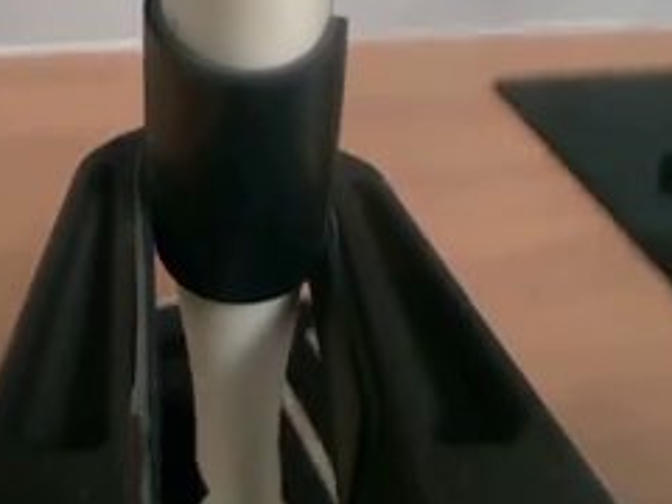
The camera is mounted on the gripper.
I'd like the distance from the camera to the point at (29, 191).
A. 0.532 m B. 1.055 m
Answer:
A.
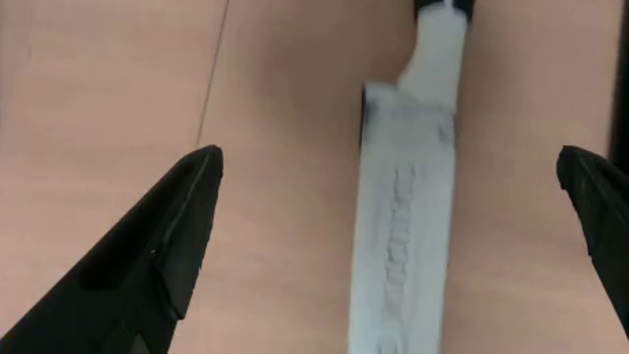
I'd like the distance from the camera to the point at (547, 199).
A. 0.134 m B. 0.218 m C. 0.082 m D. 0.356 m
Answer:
B.
